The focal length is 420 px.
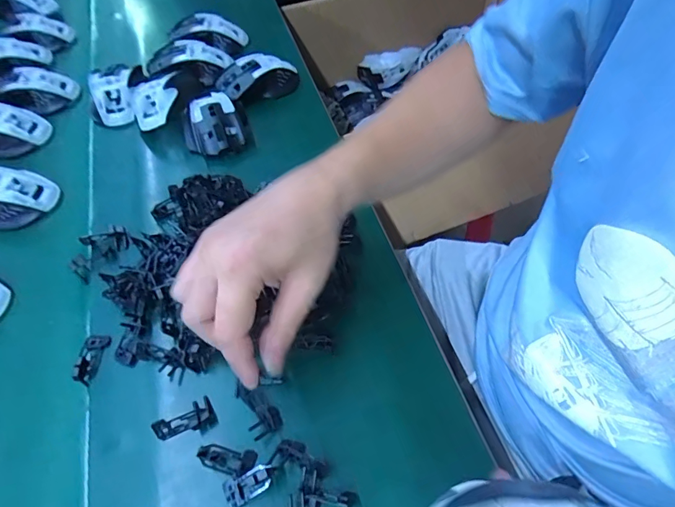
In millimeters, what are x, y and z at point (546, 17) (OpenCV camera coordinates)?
(135, -152, 266)

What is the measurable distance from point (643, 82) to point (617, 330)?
14.5 centimetres

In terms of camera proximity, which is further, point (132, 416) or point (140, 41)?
point (140, 41)

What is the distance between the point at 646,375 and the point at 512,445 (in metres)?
0.194

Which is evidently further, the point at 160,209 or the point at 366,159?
the point at 160,209

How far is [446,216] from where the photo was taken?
1.991 feet

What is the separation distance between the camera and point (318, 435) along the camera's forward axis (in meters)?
0.347

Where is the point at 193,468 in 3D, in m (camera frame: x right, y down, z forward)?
(-0.109, 0.165, 0.329)

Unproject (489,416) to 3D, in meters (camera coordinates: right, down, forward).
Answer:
(0.155, 0.166, 0.422)

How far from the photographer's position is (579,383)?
0.304 meters

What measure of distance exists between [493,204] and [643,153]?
1.328 ft

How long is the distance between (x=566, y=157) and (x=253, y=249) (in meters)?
0.228

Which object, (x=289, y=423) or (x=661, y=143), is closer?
(x=661, y=143)

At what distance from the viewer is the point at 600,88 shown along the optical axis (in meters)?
0.249

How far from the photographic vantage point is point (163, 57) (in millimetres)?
613

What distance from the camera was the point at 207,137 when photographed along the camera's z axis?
517 mm

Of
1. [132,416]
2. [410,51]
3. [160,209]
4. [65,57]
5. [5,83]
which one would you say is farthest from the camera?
[410,51]

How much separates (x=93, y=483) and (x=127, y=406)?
58 mm

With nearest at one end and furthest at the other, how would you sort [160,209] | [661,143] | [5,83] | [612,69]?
1. [661,143]
2. [612,69]
3. [160,209]
4. [5,83]

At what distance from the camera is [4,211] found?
484 millimetres

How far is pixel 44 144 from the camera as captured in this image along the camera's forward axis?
0.578m

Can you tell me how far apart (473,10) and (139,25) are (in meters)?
0.643

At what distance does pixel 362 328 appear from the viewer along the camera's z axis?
1.321 feet
